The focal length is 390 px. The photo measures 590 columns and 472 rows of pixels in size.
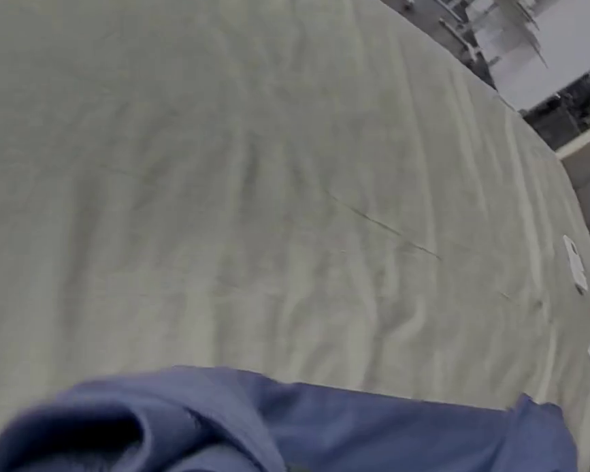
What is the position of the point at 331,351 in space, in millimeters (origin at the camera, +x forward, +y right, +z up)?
(311, 31, -95)

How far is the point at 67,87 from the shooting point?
292 millimetres

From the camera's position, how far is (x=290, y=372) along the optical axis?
0.282 meters

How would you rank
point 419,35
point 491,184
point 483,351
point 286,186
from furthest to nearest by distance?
point 419,35 → point 491,184 → point 483,351 → point 286,186

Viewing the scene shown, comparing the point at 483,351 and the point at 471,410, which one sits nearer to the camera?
the point at 471,410

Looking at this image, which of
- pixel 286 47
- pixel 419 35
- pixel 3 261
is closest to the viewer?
pixel 3 261

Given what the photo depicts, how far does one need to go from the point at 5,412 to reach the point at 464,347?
1.475 feet

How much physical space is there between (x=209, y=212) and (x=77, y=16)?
279 mm

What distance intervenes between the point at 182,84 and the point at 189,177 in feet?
0.385

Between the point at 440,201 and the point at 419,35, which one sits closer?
the point at 440,201

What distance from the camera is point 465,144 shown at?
0.694 m

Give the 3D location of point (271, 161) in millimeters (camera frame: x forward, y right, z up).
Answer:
(376, -22, 73)

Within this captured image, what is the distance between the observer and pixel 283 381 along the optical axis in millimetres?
275

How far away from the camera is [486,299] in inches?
19.44

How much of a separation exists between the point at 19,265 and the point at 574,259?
42.95 inches

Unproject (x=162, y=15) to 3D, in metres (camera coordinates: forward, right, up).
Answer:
(0.405, -0.151, 0.270)

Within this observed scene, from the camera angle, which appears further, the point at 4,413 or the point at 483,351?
the point at 483,351

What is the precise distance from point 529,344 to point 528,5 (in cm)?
373.6

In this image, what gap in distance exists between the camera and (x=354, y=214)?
0.405 metres

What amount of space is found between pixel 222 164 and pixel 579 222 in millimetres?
1155

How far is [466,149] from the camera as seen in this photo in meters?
0.683

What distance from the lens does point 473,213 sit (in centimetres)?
57.6

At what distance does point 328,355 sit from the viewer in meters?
0.308
